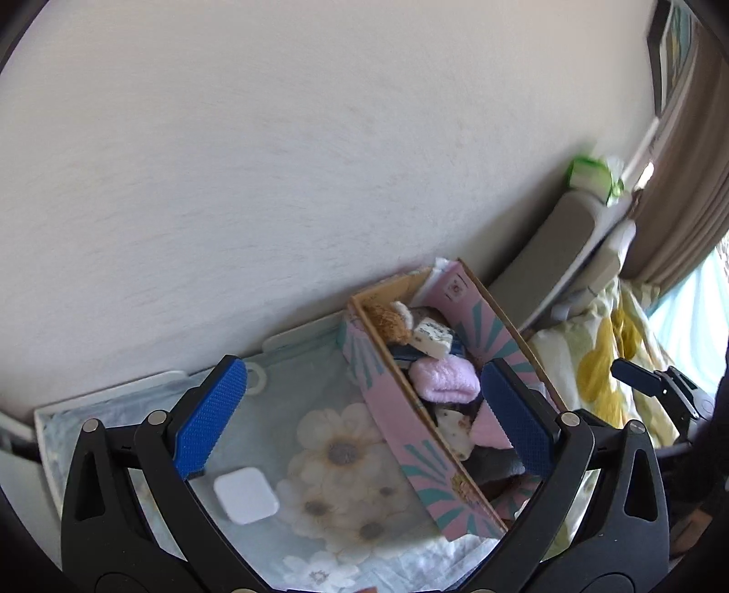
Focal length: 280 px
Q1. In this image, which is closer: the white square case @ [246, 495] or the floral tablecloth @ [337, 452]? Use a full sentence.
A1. Comparing the white square case @ [246, 495] with the floral tablecloth @ [337, 452], the nearer to the camera is the white square case.

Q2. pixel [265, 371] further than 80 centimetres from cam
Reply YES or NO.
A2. NO

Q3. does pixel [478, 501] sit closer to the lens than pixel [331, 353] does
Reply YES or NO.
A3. YES

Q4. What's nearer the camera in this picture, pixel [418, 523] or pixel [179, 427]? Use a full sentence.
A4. Of pixel [418, 523] and pixel [179, 427], nearest the camera position is pixel [179, 427].

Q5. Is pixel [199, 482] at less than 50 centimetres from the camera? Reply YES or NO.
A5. YES

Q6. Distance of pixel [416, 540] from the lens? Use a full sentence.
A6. The camera depth at pixel [416, 540] is 24.3 centimetres.

